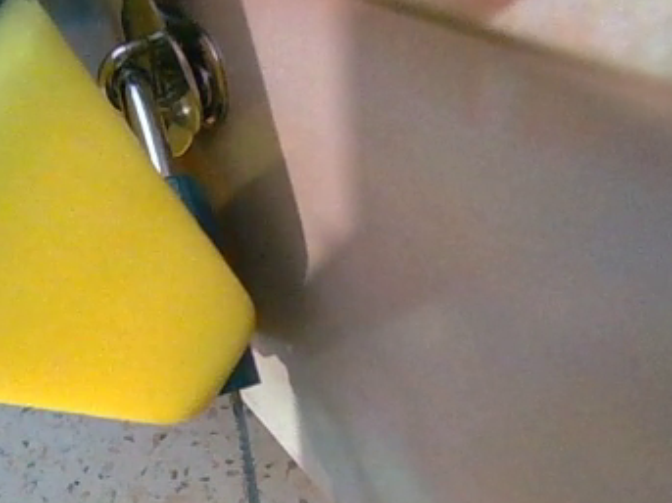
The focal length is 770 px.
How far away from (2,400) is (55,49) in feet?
0.099

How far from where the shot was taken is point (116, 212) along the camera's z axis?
0.067m

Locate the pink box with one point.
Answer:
(578, 351)

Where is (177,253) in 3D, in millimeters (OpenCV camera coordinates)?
(-15, 0, 72)

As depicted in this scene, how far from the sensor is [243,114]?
0.089 m

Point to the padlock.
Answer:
(189,200)

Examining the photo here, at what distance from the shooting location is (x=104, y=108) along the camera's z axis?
65 mm

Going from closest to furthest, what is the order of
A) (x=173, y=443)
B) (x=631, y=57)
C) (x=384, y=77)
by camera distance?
(x=631, y=57) → (x=384, y=77) → (x=173, y=443)

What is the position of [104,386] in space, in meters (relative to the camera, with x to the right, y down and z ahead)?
(-0.022, 0.013, 0.070)

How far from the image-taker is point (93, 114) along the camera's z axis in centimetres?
6.4

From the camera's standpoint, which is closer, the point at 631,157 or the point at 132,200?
the point at 631,157

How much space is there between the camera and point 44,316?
0.211ft

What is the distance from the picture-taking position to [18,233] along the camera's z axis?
0.061 meters

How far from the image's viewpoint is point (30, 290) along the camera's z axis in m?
0.063

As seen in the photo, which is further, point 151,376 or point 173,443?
point 173,443

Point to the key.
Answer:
(247, 484)

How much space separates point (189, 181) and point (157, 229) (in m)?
0.024

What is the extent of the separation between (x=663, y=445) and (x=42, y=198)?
50 mm

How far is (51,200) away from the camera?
0.063 meters
